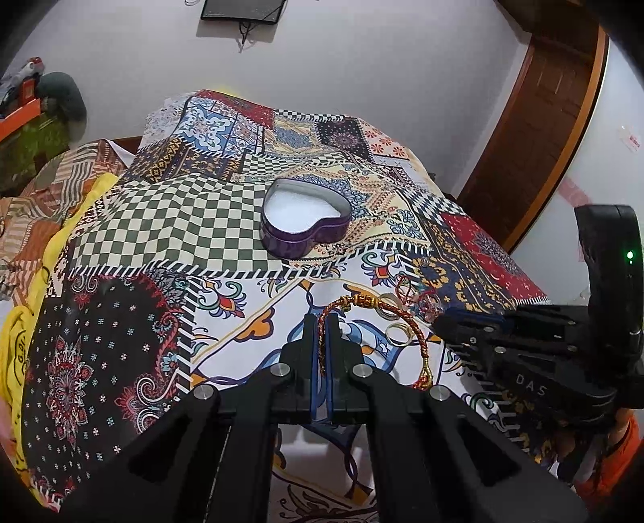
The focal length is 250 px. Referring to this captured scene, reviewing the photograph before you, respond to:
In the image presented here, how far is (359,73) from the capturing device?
115.1cm

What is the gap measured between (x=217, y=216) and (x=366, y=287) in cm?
18.2

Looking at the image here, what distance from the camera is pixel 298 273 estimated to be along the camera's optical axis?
0.772ft

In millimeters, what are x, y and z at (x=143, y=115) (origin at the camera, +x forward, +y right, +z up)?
(933, -1000, 805)

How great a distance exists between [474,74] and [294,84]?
4.566ft

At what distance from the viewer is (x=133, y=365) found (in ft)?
0.406

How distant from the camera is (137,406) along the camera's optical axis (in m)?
0.106

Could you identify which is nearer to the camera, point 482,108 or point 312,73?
point 312,73

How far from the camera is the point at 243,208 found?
0.278m

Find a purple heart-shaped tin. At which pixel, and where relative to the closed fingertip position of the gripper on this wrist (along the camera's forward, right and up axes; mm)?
(304, 225), offset (117, -18, 69)

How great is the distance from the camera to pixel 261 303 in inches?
7.80

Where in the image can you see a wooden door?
[539, 120]

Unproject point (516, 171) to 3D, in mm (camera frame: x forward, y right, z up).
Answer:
(1400, 1513, 680)

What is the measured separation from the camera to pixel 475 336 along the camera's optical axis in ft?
0.418

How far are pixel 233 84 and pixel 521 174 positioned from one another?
2.050m

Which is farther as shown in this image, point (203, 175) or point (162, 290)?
point (203, 175)

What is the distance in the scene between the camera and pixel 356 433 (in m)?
0.102

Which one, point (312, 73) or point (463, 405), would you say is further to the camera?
point (312, 73)

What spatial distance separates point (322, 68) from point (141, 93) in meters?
1.029
